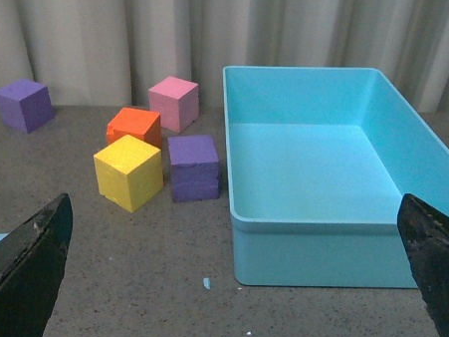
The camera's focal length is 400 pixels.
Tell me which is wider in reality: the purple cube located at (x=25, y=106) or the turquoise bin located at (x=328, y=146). turquoise bin
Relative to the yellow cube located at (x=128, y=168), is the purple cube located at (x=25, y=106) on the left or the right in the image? left
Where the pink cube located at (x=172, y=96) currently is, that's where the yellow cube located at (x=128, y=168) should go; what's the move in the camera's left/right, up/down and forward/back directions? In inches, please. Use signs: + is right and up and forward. +1.6, +3.6, +6.5
